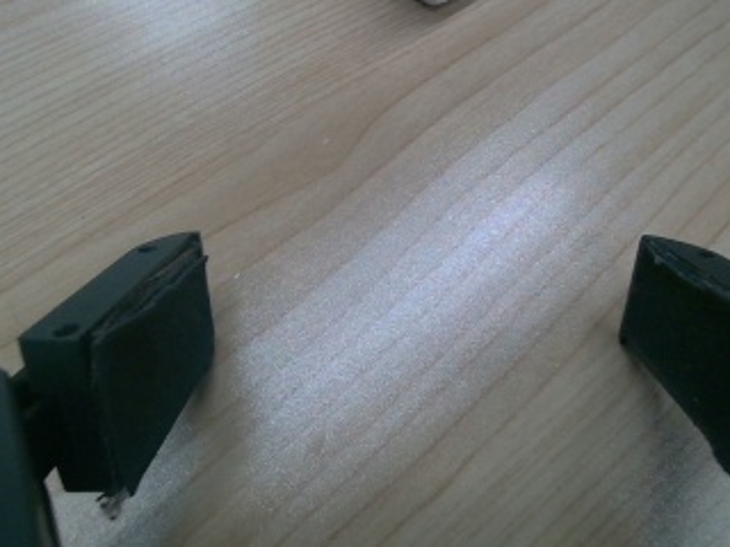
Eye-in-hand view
Let me know the depth of point x=76, y=245. Tell me briefly. Point x=76, y=245 appears at a camera distance of 0.114 m.
quick q: point x=108, y=51 farther from cam than point x=17, y=507? yes
What's the z-distance of point x=509, y=488 from the camera? Tell me briefly. Seen from the camera, point x=509, y=488 lies at a depth of 0.093 m.
What's the depth to point x=277, y=507? Tell me briefly. In camera coordinates, point x=277, y=507 has a depth of 0.093 m.
Quick sanity check: point x=534, y=60 more than 0.2 m out from the camera? no
